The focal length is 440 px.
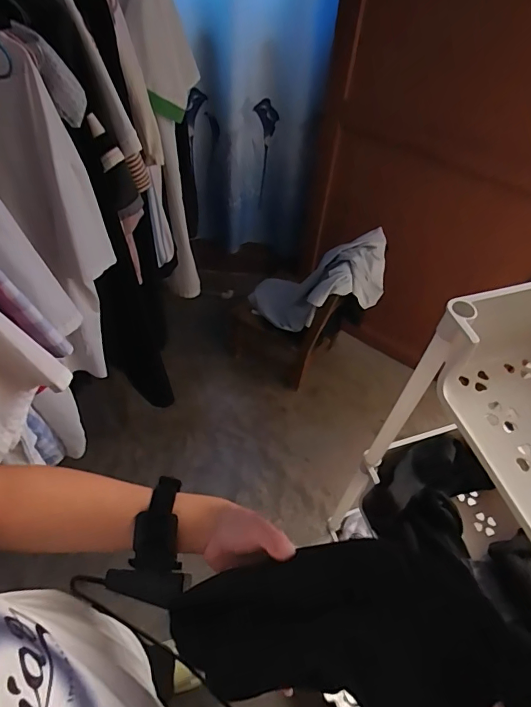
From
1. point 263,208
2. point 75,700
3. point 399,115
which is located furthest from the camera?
point 263,208

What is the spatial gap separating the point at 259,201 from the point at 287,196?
119 millimetres

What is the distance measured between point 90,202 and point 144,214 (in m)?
0.243

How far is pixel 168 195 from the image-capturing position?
3.821 feet

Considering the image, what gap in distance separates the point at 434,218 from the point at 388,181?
0.177 m

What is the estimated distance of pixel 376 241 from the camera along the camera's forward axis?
4.063ft

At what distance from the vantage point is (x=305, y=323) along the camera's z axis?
1.328m

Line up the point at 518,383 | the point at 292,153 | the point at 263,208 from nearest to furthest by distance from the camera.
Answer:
the point at 518,383, the point at 292,153, the point at 263,208

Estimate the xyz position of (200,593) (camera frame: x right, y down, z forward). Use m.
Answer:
(-0.054, 0.197, 0.364)

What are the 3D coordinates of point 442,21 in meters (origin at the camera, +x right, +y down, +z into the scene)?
(0.399, -0.750, 1.001)

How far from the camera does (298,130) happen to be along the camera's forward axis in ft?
4.754

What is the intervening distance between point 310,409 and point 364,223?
0.647 m

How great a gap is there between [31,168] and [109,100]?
0.474ft

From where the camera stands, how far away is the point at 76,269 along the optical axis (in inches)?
29.45

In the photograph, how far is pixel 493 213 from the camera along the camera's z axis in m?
1.188

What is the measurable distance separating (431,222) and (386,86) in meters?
0.385

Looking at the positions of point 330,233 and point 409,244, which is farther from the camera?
point 330,233

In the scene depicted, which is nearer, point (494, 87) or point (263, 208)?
point (494, 87)

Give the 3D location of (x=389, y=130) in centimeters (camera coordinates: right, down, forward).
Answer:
(34.9, -62.9, 124.8)

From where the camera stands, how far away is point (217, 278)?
1.974 metres

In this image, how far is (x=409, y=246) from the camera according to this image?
1353 millimetres

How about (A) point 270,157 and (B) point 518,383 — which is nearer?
(B) point 518,383

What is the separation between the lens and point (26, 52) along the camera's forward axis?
522 millimetres
